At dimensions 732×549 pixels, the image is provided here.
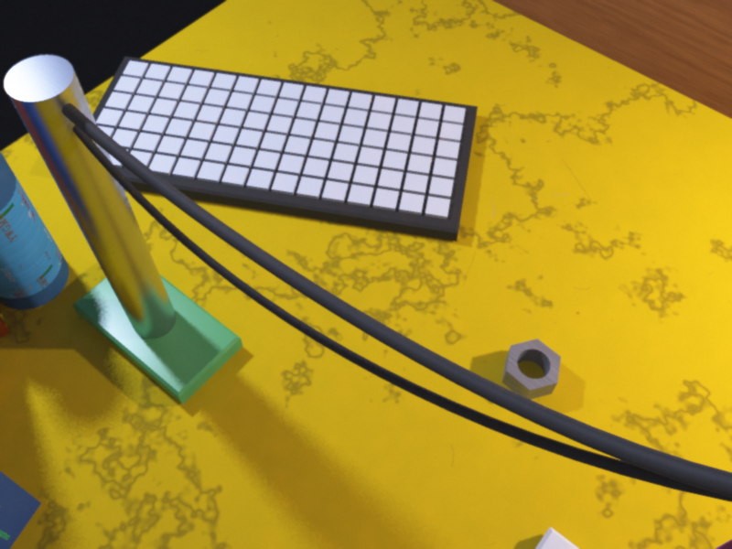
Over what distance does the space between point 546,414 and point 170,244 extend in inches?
14.86

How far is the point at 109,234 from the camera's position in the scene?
1.230ft

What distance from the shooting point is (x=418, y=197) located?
531 millimetres

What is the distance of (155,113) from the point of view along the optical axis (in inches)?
22.70

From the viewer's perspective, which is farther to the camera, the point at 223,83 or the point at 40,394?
the point at 223,83

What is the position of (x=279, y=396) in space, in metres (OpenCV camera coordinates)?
(-0.055, 0.078, 0.463)

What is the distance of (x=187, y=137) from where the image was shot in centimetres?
56.6

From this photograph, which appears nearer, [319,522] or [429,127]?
[319,522]

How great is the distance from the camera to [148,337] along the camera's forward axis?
46.6 cm

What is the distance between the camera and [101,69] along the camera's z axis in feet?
6.372

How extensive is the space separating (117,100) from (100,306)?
0.192 m

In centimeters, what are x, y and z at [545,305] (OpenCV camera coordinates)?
(12.4, 2.1, 50.2)

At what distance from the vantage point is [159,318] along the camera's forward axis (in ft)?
1.489

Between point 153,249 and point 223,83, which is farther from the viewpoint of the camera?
point 223,83

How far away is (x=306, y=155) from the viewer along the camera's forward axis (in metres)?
0.557

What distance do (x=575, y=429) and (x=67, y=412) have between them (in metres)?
0.356

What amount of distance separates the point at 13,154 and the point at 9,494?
29.3cm
